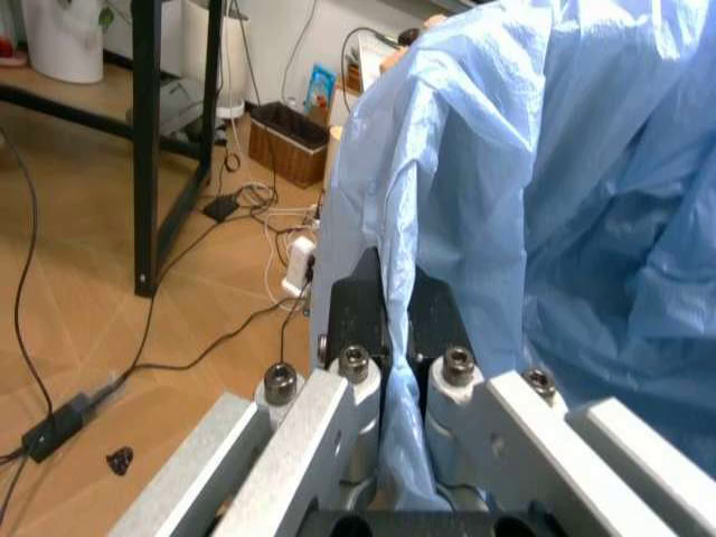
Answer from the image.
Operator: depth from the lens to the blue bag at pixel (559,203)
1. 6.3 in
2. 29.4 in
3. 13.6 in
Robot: 1.
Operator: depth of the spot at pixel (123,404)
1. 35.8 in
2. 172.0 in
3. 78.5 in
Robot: 1.
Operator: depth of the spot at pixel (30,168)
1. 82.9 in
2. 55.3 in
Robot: 2.
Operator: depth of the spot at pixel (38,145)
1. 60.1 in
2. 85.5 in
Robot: 1.
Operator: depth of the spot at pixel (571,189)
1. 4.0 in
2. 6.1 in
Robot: 2.
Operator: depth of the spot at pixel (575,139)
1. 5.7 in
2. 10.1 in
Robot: 1.
